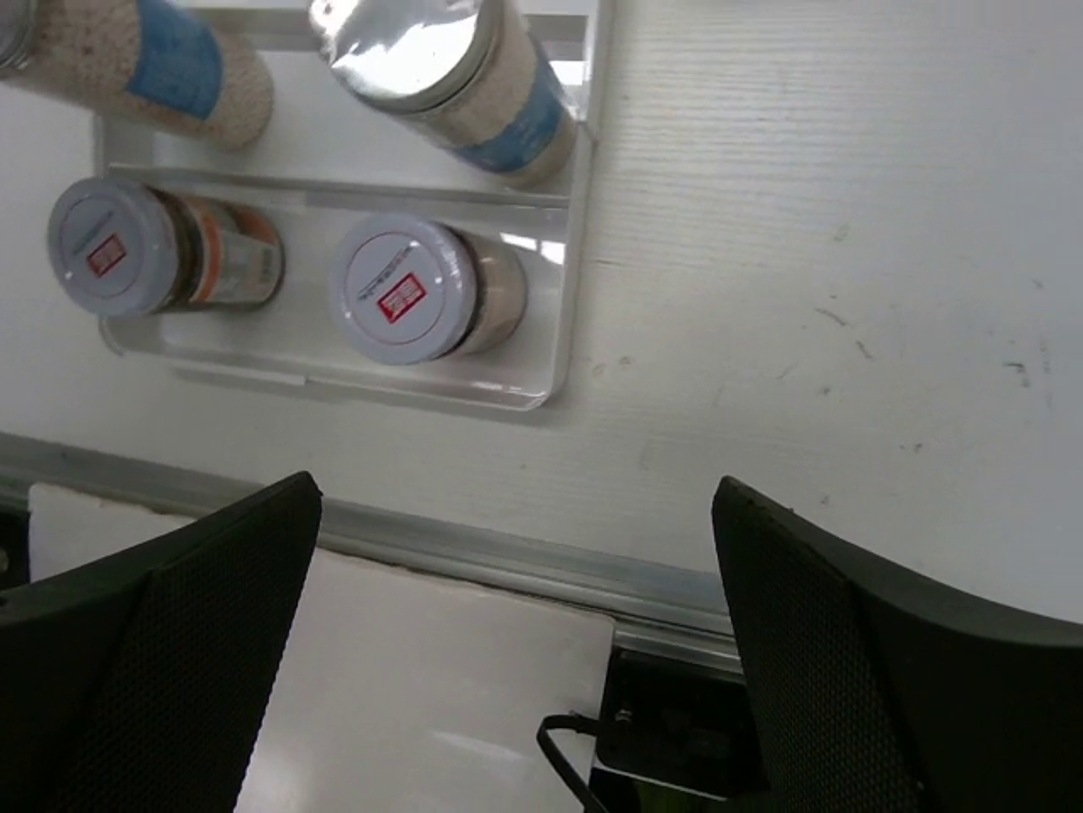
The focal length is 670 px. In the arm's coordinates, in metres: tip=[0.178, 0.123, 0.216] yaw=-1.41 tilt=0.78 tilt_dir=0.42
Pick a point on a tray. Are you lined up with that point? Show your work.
Tray: at (332, 161)
Going straight down, the gripper lands at: (628, 393)
Gap right in the picture ~ -0.164 m
Gap up in the picture ~ 0.124 m
Picture right, in the arm's axes = (cos(yaw), sin(yaw)) = (cos(-1.41), sin(-1.41)) = (0.160, -0.987)
Picture up, in the arm's axes = (-sin(yaw), cos(yaw)) = (0.987, 0.160)
Move = gap right * picture right + gap up * picture up = -0.164 * (0.160, -0.987) + 0.124 * (0.987, 0.160) = (0.096, 0.182) m
Goal = tip + move = (0.178, 0.123) + (0.096, 0.182) = (0.274, 0.305) m
Distance to move = sqrt(0.096**2 + 0.182**2) = 0.206 m
Lined up (within 0.02 m)? 0.206 >= 0.02, so no
